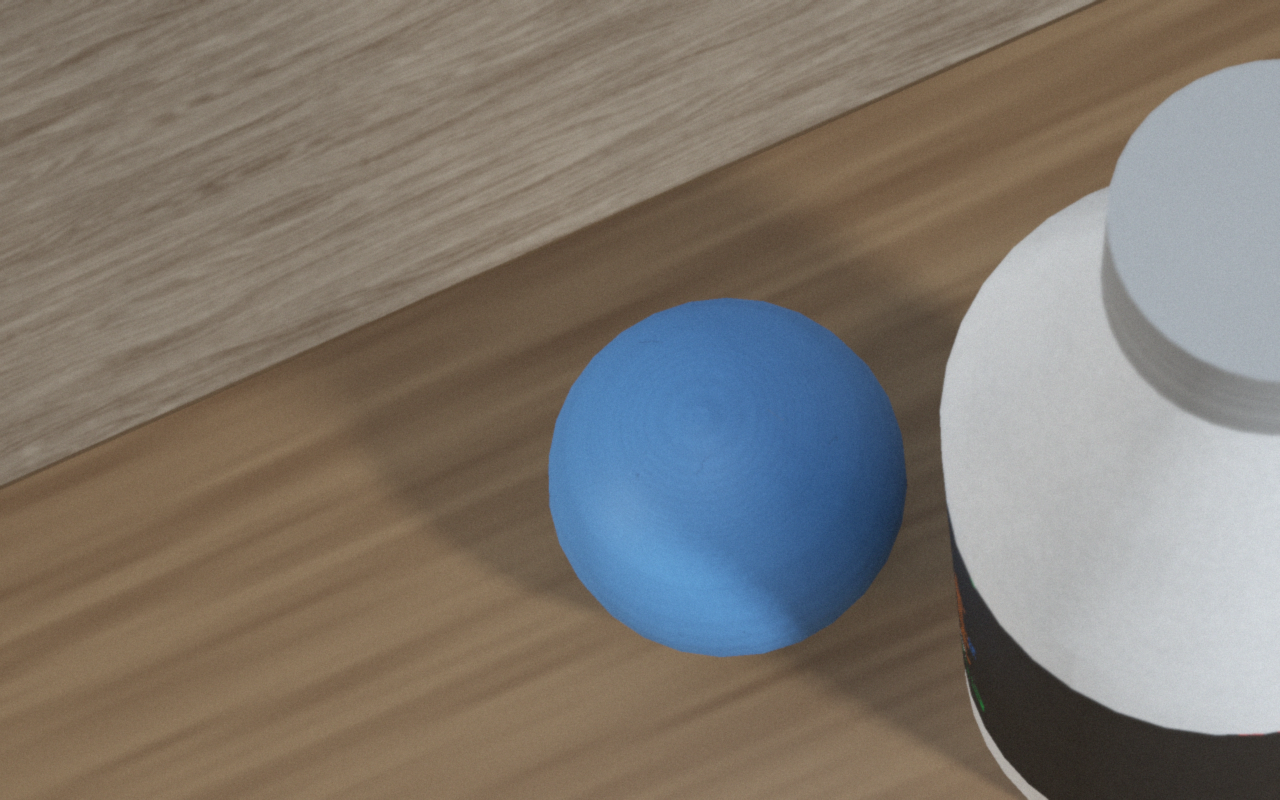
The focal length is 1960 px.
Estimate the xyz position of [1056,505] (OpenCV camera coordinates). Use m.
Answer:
(0.042, 0.011, 0.196)

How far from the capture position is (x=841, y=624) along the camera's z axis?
1.076ft

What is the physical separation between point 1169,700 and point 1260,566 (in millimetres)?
24

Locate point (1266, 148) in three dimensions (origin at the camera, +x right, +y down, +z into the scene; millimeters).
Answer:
(53, -21, 166)

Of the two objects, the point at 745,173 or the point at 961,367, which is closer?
the point at 961,367

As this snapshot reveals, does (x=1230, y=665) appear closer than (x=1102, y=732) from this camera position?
Yes

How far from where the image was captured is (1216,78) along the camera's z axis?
16.9 cm

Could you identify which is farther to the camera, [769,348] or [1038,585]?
[769,348]

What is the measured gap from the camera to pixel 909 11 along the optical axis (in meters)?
1.409

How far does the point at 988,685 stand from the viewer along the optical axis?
0.267m

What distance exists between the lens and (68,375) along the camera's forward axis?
4.683 feet

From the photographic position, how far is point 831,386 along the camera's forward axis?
0.954ft

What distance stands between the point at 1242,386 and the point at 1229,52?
0.208 meters

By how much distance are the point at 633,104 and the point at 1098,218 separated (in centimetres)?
123.7

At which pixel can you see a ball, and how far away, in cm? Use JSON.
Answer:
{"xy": [727, 477], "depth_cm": 28.2}

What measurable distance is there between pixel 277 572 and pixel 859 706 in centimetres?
10.6

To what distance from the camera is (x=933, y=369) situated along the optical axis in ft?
1.118

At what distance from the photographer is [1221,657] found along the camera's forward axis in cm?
19.6
